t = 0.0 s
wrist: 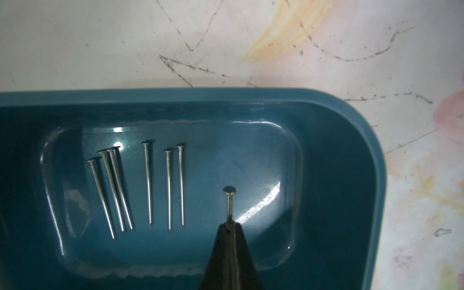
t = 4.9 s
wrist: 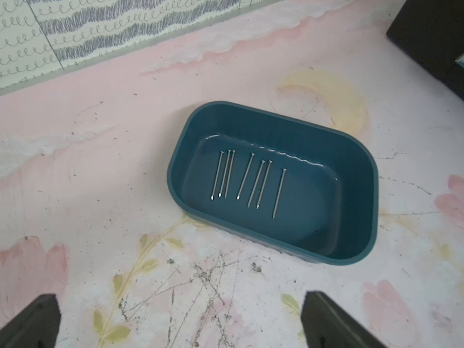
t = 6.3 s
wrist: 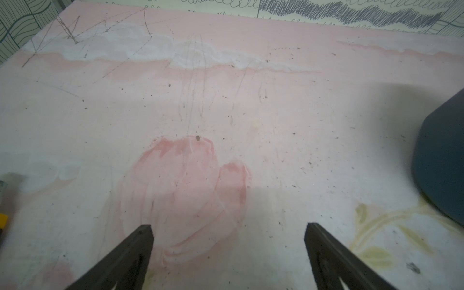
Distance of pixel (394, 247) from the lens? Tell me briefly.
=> 13.2 cm from the camera.
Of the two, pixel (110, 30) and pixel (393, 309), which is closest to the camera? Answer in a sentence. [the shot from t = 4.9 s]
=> Pretty sure it's pixel (393, 309).
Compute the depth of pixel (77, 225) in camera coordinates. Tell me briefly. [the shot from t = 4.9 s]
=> Looks like 33.7 cm.
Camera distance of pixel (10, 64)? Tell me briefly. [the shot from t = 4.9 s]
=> Approximately 41.1 cm.
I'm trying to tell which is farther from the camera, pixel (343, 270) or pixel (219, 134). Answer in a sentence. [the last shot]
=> That's pixel (219, 134).
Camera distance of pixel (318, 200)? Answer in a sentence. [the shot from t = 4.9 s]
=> It's about 39.9 cm away.
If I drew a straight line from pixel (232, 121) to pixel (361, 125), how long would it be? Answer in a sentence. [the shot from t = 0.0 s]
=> It comes to 8.3 cm.
